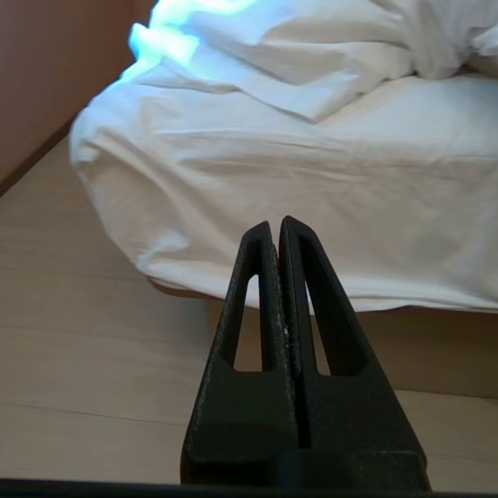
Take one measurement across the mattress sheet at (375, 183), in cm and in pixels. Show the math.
Actual size ≈ 30.2 cm
Edges: (372, 309), (378, 87)
Size in the image = √((378 − 372)² + (309 − 87)²) = 222 px
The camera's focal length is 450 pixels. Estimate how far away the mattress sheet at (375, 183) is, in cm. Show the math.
Depth = focal length × actual size / size in the image = 450 × 30.2 / 222 = 61.2 cm
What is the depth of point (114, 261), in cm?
117.1
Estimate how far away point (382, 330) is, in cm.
77.0
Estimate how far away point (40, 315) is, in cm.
107.0
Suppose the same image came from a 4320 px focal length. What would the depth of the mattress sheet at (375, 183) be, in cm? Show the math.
Depth = focal length × actual size / size in the image = 4320 × 30.2 / 222 = 587.7 cm
